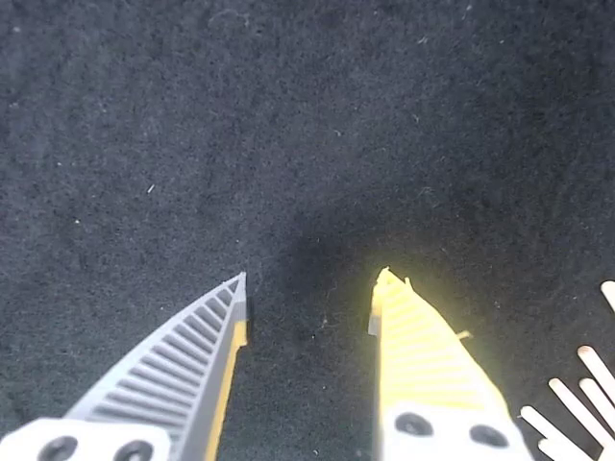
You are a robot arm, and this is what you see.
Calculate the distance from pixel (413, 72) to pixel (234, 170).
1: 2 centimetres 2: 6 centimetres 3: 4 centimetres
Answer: 2
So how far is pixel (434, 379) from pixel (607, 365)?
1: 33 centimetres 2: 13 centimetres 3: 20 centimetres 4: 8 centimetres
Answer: 2
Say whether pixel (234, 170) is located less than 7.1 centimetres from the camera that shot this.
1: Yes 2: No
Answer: 2
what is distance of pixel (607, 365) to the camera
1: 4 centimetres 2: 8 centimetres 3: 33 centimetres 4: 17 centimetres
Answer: 4
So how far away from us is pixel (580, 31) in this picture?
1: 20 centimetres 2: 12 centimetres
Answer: 2
